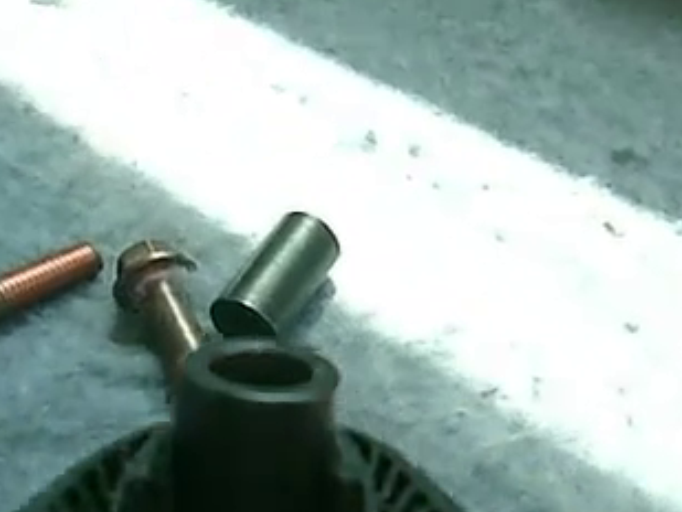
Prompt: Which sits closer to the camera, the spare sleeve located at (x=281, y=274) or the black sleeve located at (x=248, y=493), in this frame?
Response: The black sleeve.

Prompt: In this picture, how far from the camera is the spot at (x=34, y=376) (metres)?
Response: Around 0.223 metres.

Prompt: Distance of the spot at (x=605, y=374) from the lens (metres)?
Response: Around 0.241 metres.

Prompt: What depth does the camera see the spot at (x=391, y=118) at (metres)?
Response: Around 0.298 metres.

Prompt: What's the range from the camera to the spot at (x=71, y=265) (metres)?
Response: Around 0.239 metres.

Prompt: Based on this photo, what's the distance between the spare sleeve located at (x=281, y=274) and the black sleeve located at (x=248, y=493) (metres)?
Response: Around 0.122 metres.

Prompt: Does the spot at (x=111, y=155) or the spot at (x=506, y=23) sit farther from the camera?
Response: The spot at (x=506, y=23).

